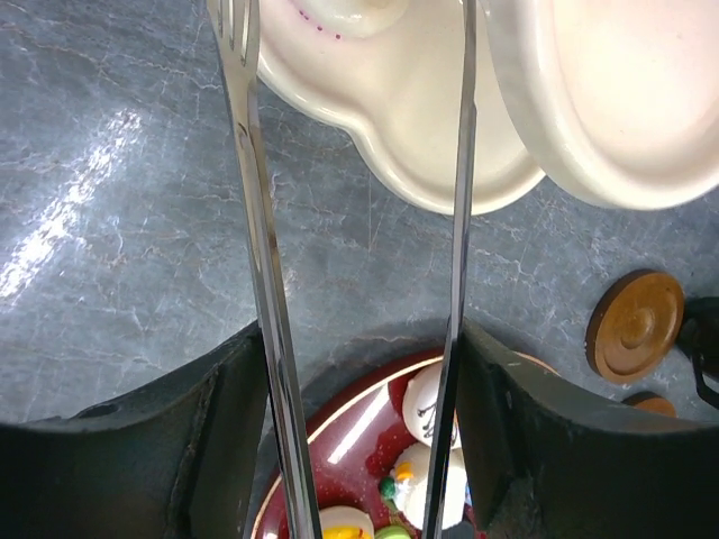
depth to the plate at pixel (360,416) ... 31.6 cm
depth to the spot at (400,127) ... 26.1 cm
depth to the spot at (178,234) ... 24.1 cm
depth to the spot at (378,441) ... 32.9 cm
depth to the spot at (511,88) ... 13.3 cm
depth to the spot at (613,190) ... 14.7 cm
